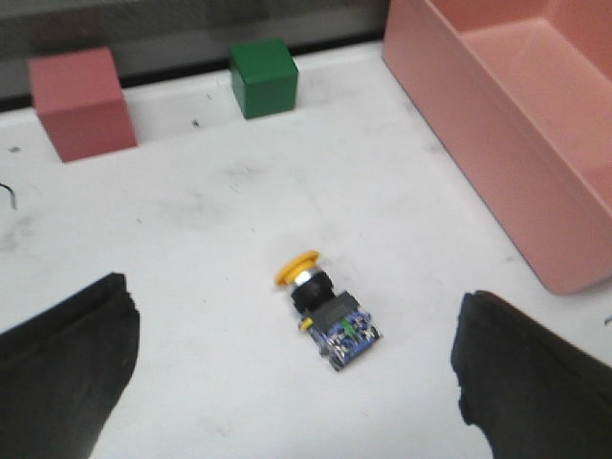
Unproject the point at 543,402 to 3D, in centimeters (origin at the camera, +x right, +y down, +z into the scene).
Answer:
(3.9, 3.2, 7.7)

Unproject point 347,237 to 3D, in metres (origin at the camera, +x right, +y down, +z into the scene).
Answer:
(0.032, 0.023, 0.370)

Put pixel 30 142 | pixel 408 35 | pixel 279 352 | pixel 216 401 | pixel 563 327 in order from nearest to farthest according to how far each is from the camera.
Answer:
pixel 216 401 → pixel 279 352 → pixel 563 327 → pixel 30 142 → pixel 408 35

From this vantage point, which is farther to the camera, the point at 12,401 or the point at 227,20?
the point at 227,20

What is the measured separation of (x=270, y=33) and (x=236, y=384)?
12.26 inches

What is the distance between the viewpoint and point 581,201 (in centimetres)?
29.2

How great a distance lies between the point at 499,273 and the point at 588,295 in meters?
0.07

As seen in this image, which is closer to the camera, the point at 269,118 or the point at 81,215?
the point at 81,215

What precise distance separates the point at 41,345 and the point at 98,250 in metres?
0.30

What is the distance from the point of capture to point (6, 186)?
1.199ft

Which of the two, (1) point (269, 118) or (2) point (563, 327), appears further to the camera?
(1) point (269, 118)

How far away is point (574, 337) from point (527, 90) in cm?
25.2

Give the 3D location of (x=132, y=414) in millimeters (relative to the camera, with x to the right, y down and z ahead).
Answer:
(-107, 127, 290)

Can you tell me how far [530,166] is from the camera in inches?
12.89

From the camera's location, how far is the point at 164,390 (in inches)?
11.77

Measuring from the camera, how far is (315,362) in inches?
12.48

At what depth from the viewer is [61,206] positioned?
0.36 meters

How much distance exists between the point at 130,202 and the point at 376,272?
199 millimetres

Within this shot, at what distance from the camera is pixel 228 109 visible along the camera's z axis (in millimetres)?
432

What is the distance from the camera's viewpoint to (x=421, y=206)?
0.39 meters

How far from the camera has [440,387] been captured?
0.32 metres

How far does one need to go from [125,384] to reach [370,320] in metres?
0.23

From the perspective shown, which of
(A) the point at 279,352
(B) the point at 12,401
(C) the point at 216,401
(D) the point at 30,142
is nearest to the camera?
(B) the point at 12,401
